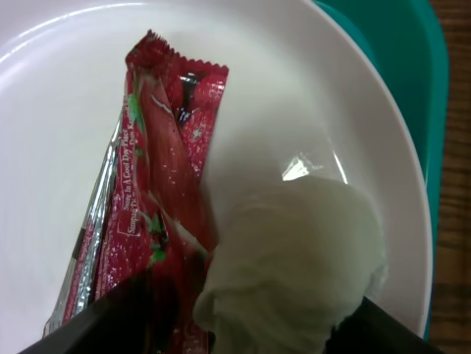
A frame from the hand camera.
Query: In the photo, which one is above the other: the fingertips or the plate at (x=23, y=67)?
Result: The plate at (x=23, y=67) appears above the fingertips in the photo.
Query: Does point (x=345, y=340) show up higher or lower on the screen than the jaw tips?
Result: Point (x=345, y=340) is lower in the camera image.
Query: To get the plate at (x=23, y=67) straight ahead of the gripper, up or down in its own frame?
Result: It's up in the gripper's frame.
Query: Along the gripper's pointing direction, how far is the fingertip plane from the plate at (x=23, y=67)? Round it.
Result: Around 0.05 m forward.
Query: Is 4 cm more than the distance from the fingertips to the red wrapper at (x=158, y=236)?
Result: Yep
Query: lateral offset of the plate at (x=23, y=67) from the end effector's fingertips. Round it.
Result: Probably 0.07 m left.
